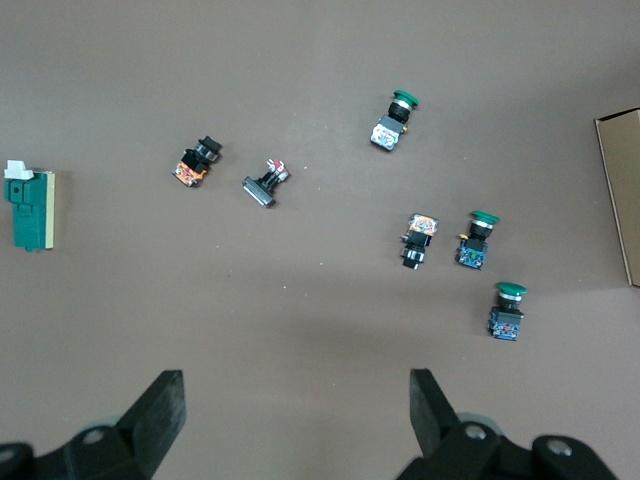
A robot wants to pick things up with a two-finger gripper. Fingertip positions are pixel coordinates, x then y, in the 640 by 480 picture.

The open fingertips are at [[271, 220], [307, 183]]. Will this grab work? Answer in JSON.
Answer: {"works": false, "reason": "misses"}

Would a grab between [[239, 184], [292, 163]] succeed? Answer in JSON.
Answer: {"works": true}

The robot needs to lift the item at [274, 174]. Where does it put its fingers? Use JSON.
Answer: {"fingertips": [[246, 166], [283, 210]]}

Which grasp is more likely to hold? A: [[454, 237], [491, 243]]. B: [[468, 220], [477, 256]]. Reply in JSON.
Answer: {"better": "A", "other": "too_narrow"}

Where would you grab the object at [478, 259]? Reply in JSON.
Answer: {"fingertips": [[455, 233], [491, 244]]}

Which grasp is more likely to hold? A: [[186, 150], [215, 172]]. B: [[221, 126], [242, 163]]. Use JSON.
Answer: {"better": "A", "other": "misses"}

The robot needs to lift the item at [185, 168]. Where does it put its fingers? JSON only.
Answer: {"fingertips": [[181, 148], [221, 172]]}

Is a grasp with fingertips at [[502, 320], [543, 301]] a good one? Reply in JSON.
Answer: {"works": false, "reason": "finger_hits_object"}

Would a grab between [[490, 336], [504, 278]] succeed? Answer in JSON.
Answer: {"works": true}

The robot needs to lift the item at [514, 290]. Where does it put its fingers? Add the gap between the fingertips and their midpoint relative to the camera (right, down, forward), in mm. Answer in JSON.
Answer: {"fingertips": [[478, 305], [530, 306]], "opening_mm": 74, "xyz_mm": [267, 94, 565]}

